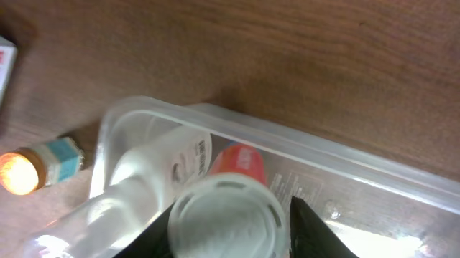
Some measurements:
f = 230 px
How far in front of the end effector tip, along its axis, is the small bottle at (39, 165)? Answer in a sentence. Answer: The approach depth from the fingertips to the small bottle at (39, 165) is about 92 millimeters.
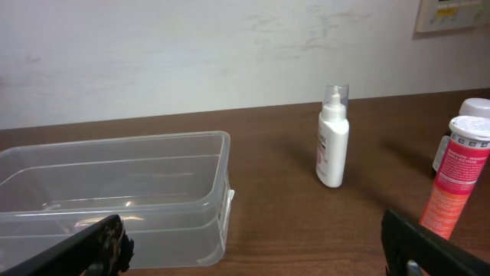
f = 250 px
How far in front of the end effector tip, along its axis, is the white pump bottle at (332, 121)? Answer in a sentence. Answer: The approach depth from the fingertips to the white pump bottle at (332, 121) is about 215 millimeters.
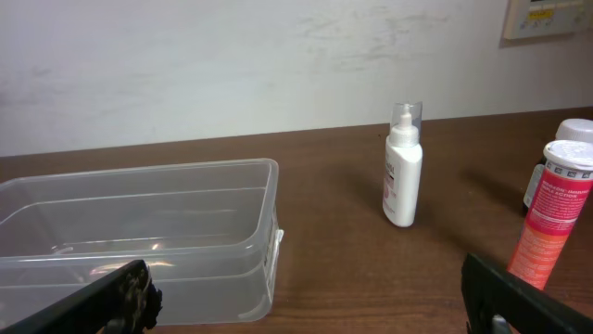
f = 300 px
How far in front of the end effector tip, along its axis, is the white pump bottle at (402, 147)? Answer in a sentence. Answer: The approach depth from the fingertips to the white pump bottle at (402, 147) is about 214 millimeters.
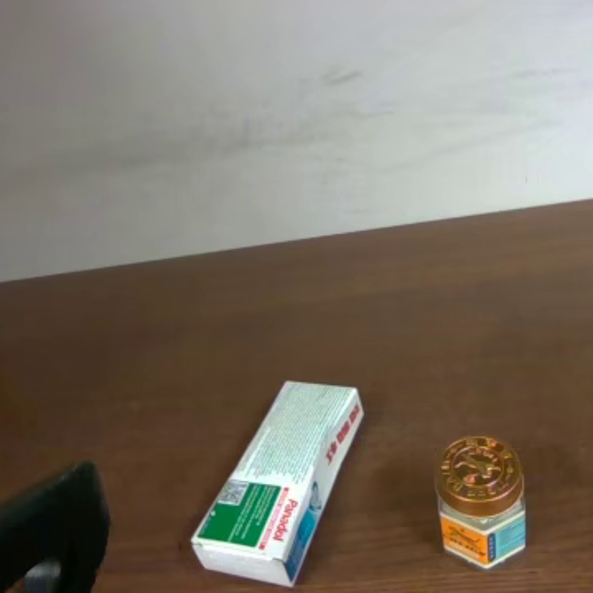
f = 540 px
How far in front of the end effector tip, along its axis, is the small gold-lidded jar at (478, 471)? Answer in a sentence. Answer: The approach depth from the fingertips to the small gold-lidded jar at (478, 471) is about 110 millimeters.
